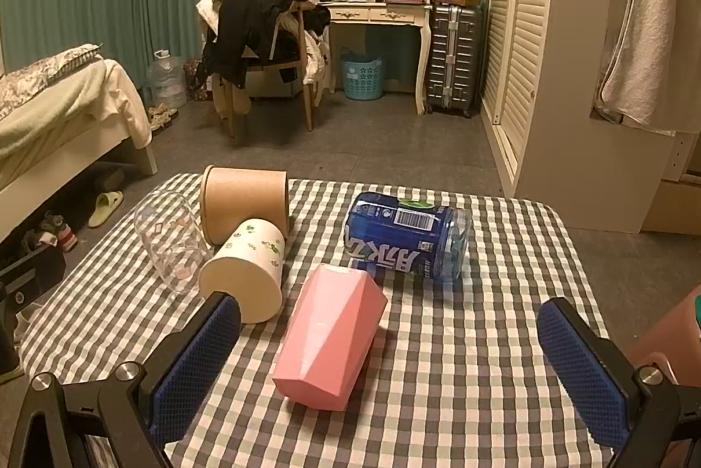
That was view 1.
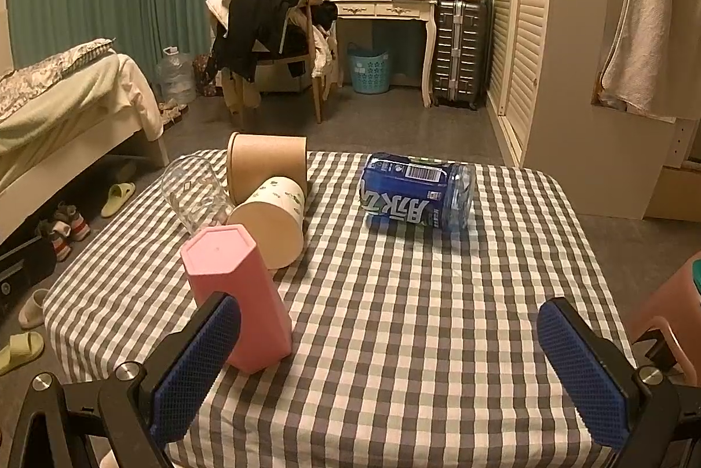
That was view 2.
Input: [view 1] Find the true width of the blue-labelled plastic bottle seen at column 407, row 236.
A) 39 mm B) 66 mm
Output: B
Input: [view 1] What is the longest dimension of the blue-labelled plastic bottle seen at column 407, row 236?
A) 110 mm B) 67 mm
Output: A
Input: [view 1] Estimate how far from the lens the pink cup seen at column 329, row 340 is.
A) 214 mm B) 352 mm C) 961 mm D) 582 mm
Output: A
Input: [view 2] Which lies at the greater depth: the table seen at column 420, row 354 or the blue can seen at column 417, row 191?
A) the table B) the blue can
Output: B
